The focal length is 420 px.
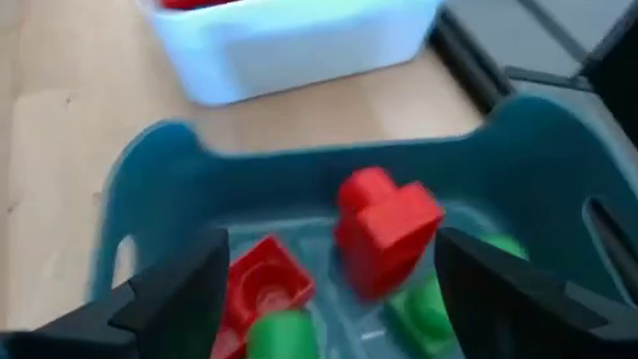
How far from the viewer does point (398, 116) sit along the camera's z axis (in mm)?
286

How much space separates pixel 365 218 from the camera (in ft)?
0.571

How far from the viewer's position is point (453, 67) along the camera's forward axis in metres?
0.301

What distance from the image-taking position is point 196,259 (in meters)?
0.085

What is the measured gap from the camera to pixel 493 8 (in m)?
1.735

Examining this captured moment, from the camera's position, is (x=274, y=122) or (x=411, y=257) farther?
(x=274, y=122)

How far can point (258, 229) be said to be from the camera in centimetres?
23.3

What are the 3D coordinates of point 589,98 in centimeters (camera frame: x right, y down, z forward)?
(91.0, -27.4, 148.2)

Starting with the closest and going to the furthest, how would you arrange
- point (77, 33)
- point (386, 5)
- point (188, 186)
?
point (188, 186)
point (386, 5)
point (77, 33)

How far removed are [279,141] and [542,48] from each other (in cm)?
165.0

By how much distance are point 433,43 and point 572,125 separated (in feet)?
0.462

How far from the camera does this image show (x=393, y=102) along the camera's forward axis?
0.960 feet

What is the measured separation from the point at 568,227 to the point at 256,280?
14.9 cm

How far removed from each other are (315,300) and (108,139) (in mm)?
169

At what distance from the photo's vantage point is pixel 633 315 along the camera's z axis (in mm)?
66

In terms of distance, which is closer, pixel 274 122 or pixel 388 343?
pixel 388 343

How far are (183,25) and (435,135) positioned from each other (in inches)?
6.56

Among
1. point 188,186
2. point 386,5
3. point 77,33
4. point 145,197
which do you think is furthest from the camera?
point 77,33

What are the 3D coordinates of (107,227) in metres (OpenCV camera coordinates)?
(-0.080, 0.018, 0.156)

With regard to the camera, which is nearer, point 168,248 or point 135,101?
point 168,248

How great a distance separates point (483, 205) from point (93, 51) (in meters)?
0.293

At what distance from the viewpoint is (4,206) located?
23.9 cm

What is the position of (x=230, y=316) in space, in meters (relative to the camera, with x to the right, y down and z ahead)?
(-0.037, 0.057, 0.175)
